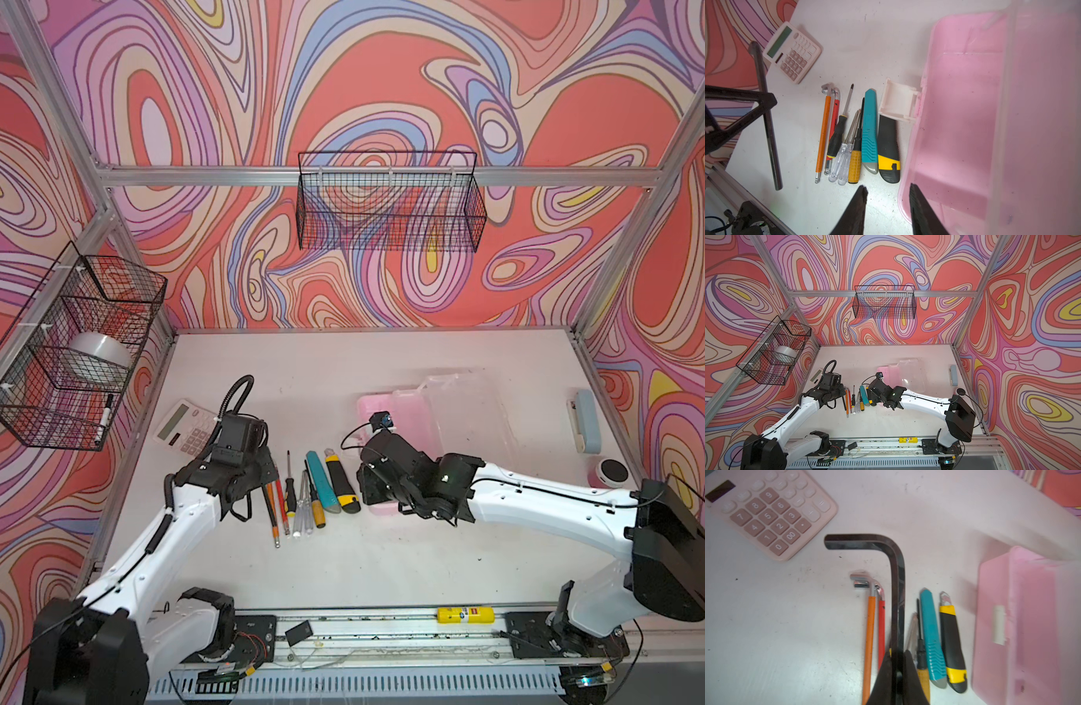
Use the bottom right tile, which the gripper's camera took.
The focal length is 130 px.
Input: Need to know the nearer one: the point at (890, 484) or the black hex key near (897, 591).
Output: The black hex key near (897, 591).
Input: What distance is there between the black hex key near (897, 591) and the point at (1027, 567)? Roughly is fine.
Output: Straight line: 0.35 m.
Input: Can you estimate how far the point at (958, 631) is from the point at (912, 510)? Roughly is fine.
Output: Roughly 0.24 m.
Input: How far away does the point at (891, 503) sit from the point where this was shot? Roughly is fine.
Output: Approximately 0.26 m.
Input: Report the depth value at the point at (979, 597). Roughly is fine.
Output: 0.28 m.
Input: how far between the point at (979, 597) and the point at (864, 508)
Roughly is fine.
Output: ~0.28 m
